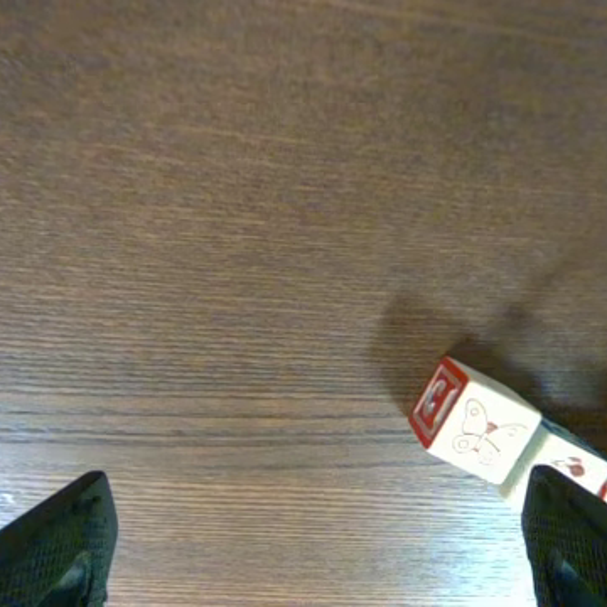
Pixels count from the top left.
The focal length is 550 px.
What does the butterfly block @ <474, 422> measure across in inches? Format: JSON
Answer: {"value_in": 1.5}
